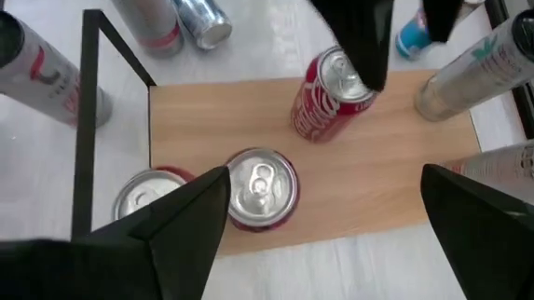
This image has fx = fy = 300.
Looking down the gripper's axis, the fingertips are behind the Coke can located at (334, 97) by 0.145 meters.
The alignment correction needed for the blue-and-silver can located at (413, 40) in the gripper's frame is 0.153 meters right and 0.030 meters up.
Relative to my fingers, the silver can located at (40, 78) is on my left.
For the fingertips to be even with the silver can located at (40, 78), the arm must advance 0.153 meters.
